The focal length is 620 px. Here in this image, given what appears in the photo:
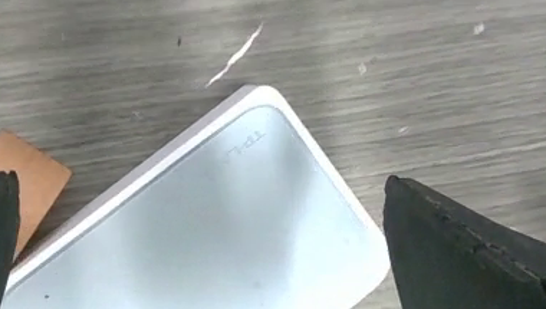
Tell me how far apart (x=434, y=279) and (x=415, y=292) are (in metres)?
0.012

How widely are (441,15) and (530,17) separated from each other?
32 mm

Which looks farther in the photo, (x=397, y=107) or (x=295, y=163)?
(x=397, y=107)

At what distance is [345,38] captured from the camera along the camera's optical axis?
0.663 ft

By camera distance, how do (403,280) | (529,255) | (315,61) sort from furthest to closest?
(315,61)
(403,280)
(529,255)

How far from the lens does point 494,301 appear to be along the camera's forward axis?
0.098m

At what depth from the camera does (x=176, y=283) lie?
17.5cm

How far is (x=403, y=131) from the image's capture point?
211 millimetres

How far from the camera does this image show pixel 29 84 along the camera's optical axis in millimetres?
181

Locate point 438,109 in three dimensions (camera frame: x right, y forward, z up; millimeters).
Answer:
(55, 213, 15)

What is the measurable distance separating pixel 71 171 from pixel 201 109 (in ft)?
0.146

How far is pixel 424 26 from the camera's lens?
208mm

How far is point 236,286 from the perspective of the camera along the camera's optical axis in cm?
18.0

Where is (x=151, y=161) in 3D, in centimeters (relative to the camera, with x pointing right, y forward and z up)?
(-3.6, 18.1, -0.2)

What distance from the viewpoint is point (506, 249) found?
10.2cm

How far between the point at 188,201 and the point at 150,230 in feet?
0.044

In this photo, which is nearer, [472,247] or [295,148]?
[472,247]

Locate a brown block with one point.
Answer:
[28,177]
